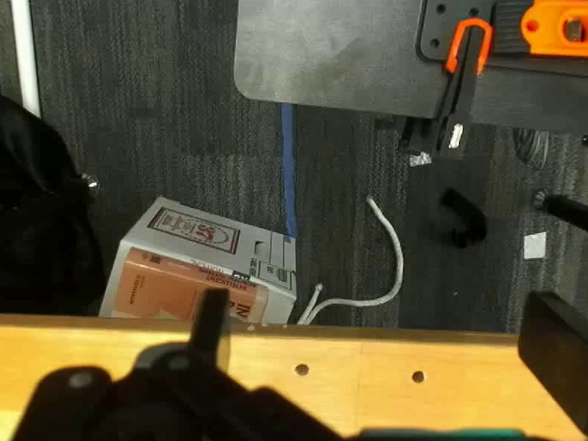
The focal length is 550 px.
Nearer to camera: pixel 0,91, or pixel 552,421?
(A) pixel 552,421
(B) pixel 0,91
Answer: A
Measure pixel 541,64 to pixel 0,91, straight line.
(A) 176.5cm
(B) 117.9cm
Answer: B
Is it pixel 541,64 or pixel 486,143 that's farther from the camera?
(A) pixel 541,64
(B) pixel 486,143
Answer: B
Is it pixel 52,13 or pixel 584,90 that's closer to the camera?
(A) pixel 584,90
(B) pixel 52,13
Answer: A
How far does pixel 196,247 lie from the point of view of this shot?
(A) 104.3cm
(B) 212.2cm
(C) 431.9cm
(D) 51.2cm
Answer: A
